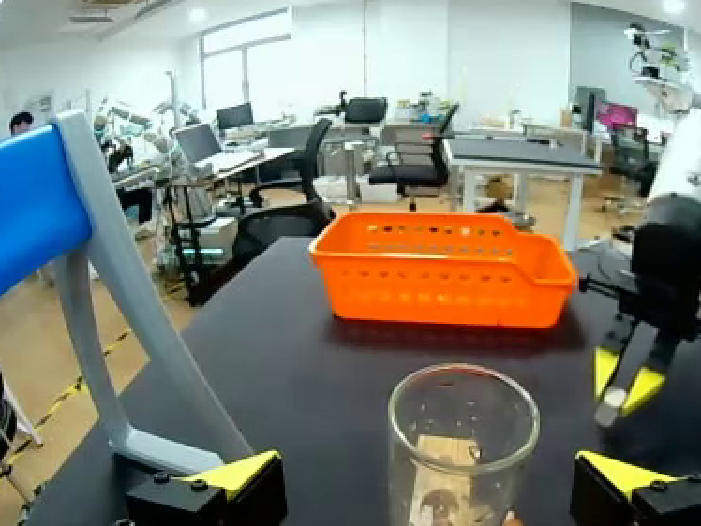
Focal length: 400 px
what depth is the spot at (566, 77) at
=> 4.21m
Is the spot at (566, 437) less than 0.2m from the camera?
=> nope
How far away from the viewer does the spot at (332, 341) sit?
=> 0.43m
Using depth, how far is the spot at (566, 437) from the spot at (566, 77)?
=> 5.36m
From this vantage point, how far off is the spot at (237, 214)?
=> 2.75m
